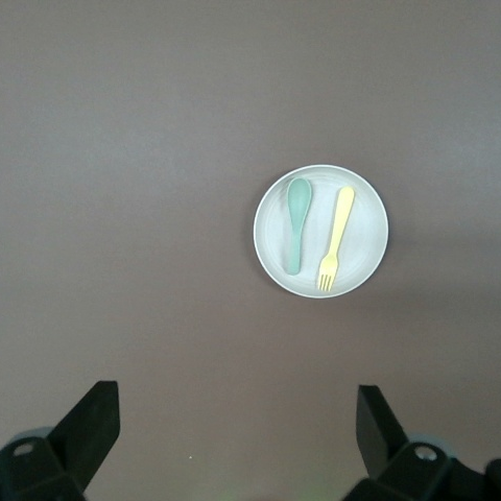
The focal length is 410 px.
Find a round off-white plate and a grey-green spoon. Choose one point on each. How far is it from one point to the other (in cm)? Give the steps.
Round off-white plate: at (366, 232), depth ≈ 62.0 cm
Grey-green spoon: at (299, 197), depth ≈ 60.3 cm
Difference in the image plane ≈ 11.7 cm
Depth difference = 62.0 − 60.3 = 1.7 cm
Total distance = √(difference in the image plane² + depth difference²) = √(11.7² + 1.7²) = 11.8 cm
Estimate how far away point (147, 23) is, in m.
0.588
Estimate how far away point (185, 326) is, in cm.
65.8
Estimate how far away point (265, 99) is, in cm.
59.9
